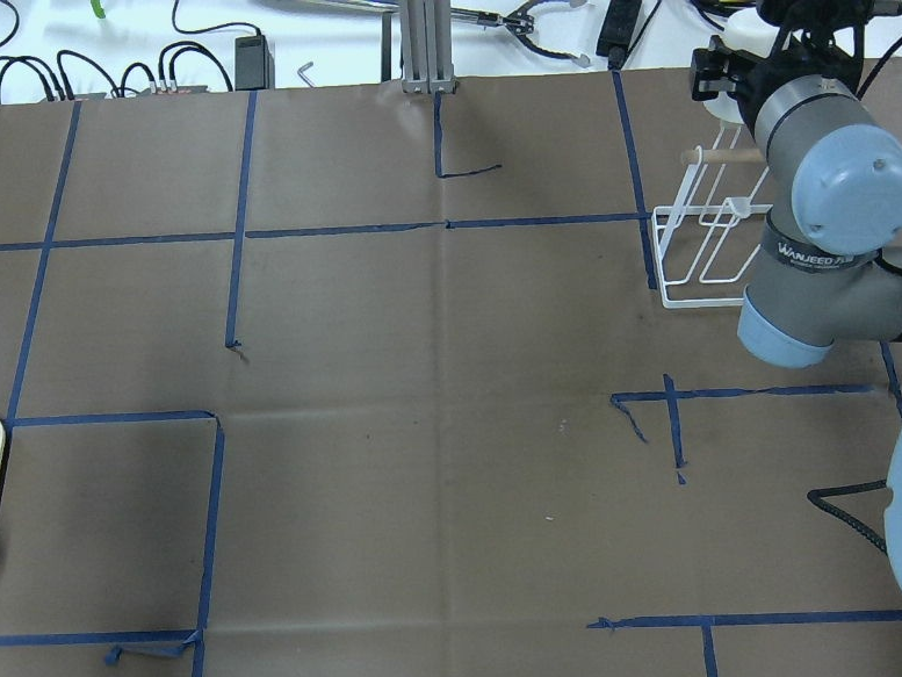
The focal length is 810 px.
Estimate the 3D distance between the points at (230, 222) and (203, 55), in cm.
38.8
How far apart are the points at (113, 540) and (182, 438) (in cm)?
12.8
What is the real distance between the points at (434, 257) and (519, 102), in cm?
26.1
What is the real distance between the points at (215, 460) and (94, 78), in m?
0.70
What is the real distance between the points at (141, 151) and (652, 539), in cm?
80.0
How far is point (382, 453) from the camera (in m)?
0.86
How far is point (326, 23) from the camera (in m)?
1.24
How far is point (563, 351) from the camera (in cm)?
90.5
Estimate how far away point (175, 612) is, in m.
0.81
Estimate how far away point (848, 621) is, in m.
0.77
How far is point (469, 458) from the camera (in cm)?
85.8
